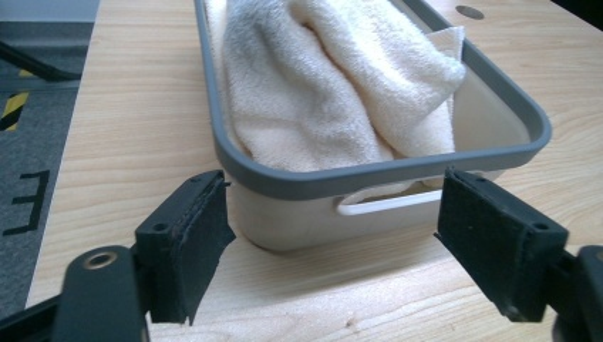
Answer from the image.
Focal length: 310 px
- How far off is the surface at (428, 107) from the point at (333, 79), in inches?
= 2.2
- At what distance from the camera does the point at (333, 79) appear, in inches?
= 6.3
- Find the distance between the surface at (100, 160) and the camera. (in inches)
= 8.9
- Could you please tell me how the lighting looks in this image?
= The scene is lit fairly brightly, with soft shadows on the wooden surface.
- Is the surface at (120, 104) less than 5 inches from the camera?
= no
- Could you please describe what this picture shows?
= A white plastic container with a grey rim holds soft, cream-coloured fabric on a light wooden surface, with two black gripper fingers in front of it.
